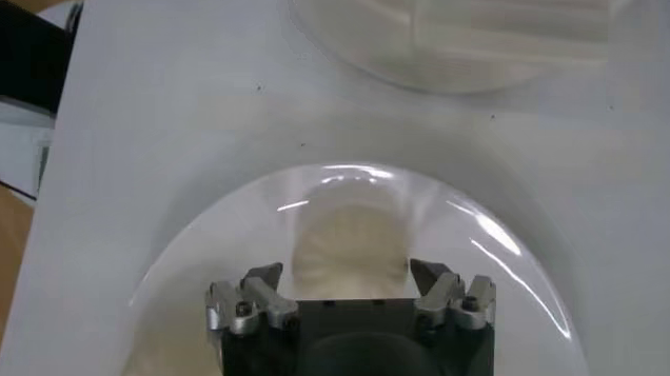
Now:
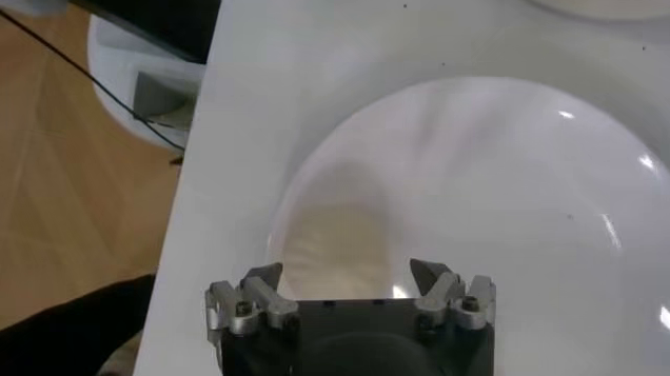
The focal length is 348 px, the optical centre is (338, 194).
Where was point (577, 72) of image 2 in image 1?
[432, 143]
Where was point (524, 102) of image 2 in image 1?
[375, 183]
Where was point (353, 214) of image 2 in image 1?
hidden
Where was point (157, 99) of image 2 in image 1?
hidden
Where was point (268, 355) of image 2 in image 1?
on the gripper
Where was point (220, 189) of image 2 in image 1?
[64, 305]
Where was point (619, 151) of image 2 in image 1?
[475, 224]
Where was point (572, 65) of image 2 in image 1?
[426, 138]
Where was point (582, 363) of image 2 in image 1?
out of view
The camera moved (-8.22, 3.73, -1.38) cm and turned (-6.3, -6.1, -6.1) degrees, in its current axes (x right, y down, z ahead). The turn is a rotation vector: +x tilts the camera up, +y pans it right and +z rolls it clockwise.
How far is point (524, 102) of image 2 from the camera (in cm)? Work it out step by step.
In image 1: (375, 183)
Lens distortion: small
Without the rotation = (375, 183) rotated by (6.3, 6.1, 6.1) degrees = (417, 150)
Parallax in x = 417 - 524 = -107 px
Pixels from centre = 417 - 338 = 79 px
Depth = (focal length · move right - pixels from centre · move ahead) / parallax = (348 · (-8.22) - 79 · (-1.38)) / (-107) = (-2860.56 - (-109.02)) / (-107) = -2751.54 / (-107) = 25.7 cm
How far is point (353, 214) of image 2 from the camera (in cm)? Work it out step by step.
In image 1: hidden, so can't triangulate
Estimated depth ≈ 27.6 cm
